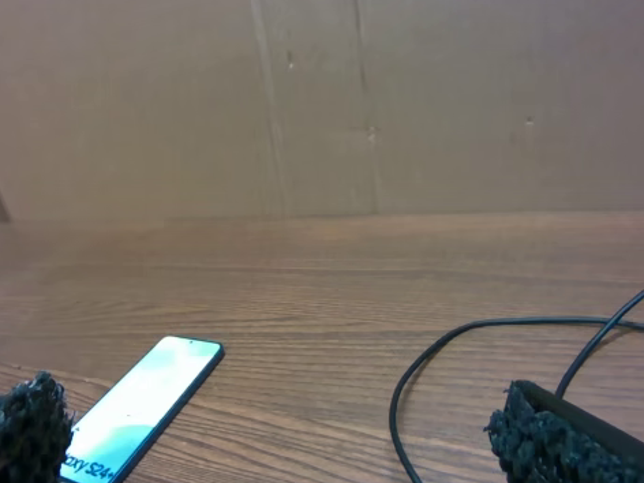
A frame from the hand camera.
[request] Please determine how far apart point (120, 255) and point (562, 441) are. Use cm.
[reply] 68.7
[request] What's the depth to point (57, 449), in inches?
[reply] 3.4
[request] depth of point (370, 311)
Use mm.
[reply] 443
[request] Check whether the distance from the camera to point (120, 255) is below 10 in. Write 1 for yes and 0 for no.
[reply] 0
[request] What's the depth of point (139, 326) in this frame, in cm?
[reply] 47.7
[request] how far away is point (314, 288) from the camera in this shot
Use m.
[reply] 0.495
